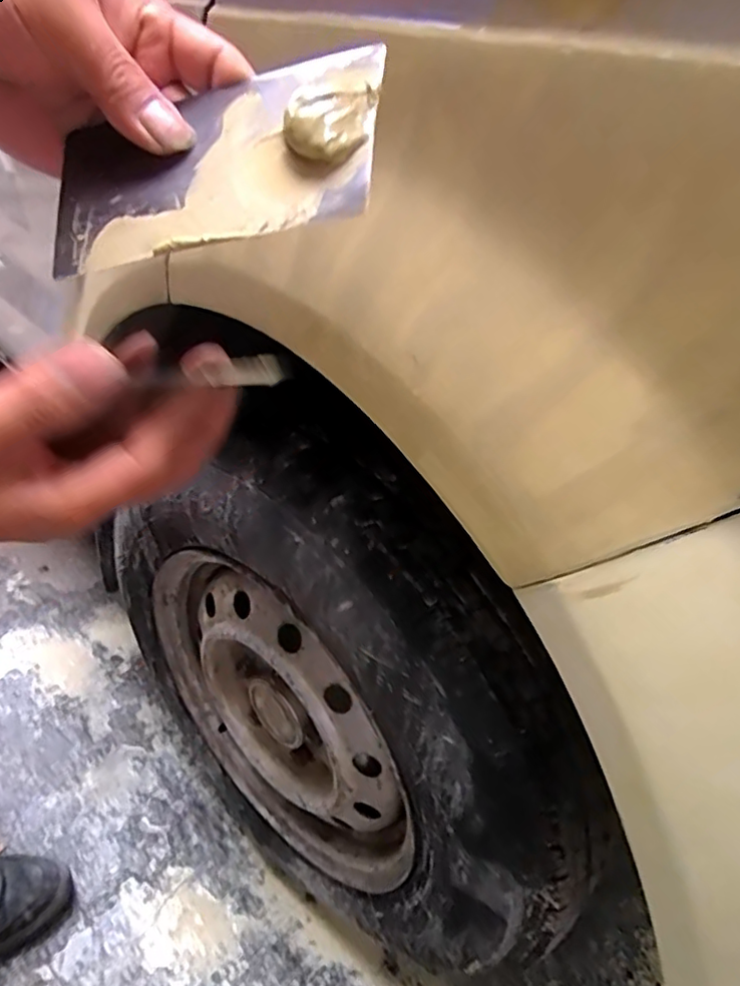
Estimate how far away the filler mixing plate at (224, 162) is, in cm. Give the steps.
Opposite edges: (60, 196), (376, 123)
Actual size ≈ 12.4 cm
Size in the image = √((376 - 60)² + (196 - 123)²) = 324 px
Focal length ≈ 590 px
Depth = focal length · actual size / size in the image = 590 · 12.4 / 324 = 22.6 cm
